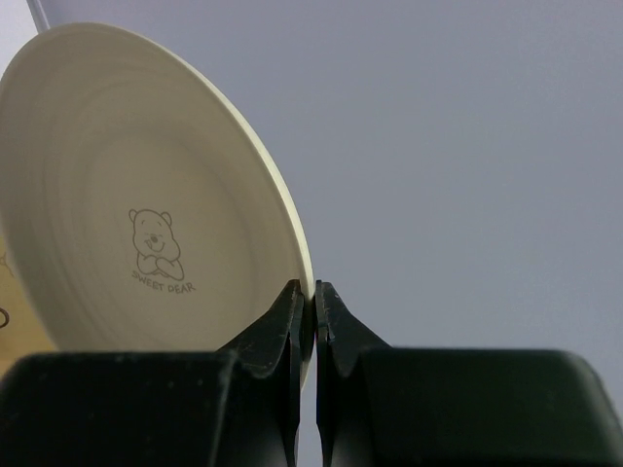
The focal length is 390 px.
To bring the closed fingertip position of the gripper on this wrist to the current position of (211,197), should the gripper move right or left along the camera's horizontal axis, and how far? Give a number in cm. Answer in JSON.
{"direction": "left", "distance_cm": 4.1}

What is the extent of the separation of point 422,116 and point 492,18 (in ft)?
0.457

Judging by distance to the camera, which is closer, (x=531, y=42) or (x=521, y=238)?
(x=531, y=42)

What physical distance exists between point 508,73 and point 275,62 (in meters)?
0.313

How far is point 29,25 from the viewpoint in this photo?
54.9 cm

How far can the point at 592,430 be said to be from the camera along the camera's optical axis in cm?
2.9

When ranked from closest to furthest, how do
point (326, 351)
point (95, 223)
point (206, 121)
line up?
1. point (326, 351)
2. point (206, 121)
3. point (95, 223)

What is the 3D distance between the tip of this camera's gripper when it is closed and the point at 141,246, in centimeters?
9.0

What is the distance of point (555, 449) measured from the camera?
2.9 cm

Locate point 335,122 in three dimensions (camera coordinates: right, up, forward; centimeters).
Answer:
(4.0, 16.1, 56.0)

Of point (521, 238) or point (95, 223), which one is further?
point (521, 238)

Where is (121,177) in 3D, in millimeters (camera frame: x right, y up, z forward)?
(-87, 25, 177)

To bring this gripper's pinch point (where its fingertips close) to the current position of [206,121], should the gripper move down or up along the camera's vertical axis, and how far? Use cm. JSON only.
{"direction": "up", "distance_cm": 6.3}

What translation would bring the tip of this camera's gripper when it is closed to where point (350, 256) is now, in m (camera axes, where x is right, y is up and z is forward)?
(0.066, -0.017, 0.447)

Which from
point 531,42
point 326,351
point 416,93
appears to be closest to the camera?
point 326,351

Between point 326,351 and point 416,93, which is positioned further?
point 416,93

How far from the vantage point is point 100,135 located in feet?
0.556

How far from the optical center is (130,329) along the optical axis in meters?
0.206

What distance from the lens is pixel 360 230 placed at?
23.08 inches

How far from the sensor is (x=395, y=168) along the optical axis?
0.562 meters

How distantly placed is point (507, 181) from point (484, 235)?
3.29 inches

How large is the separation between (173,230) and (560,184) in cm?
52.4

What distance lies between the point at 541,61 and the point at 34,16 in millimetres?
707

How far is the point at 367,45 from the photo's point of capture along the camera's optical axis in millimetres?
535

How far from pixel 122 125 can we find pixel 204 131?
0.043 metres

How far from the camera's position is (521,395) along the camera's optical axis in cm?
3.1

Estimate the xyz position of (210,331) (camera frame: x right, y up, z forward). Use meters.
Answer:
(-0.048, -0.049, 0.189)
